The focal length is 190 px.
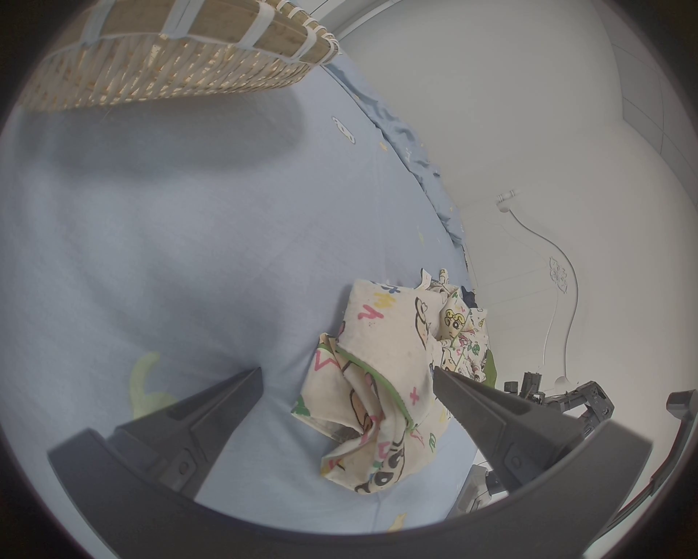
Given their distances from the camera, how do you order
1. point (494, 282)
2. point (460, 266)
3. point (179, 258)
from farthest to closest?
point (494, 282) > point (460, 266) > point (179, 258)

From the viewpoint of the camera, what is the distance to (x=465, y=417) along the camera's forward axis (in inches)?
2.39

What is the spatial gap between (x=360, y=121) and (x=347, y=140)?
0.551 feet

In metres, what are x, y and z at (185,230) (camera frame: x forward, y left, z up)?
(0.065, 0.072, 0.022)

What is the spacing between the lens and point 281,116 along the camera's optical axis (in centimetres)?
13.6

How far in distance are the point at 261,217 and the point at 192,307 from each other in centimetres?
6.1

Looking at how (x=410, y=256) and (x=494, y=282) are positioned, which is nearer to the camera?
(x=410, y=256)

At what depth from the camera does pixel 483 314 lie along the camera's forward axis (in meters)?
0.54

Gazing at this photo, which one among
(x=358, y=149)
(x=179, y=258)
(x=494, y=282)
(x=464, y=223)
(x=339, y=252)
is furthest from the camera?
(x=464, y=223)

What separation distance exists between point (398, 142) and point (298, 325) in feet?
1.96

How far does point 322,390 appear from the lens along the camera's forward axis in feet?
0.28

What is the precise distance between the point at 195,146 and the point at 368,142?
12.92 inches

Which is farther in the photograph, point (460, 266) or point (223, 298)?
point (460, 266)

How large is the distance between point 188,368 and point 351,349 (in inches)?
2.67

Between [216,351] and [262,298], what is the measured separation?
3.3 centimetres

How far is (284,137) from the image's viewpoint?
0.13 m

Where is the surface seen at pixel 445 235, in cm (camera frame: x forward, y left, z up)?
(70.5, -39.1, 17.9)

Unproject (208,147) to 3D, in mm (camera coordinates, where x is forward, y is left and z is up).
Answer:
(78, 81, 76)

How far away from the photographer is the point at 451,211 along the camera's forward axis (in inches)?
29.86

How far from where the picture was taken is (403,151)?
1.619 feet

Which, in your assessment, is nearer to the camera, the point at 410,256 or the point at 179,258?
the point at 179,258

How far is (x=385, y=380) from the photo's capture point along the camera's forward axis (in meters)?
0.07

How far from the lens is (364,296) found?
0.10 meters
